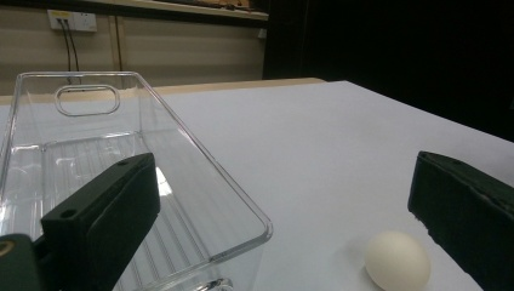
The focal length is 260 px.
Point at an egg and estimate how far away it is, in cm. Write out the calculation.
Location: (397, 261)
Edges: (365, 261), (429, 261)
Size in the image = 429 - 365 = 64 px
Real size ≈ 4.1 cm
Depth = focal length * real size / size in the image = 260 * 4.1 / 64 = 16.7 cm
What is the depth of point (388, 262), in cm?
17.1
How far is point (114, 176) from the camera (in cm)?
6.9
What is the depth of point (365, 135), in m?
0.417
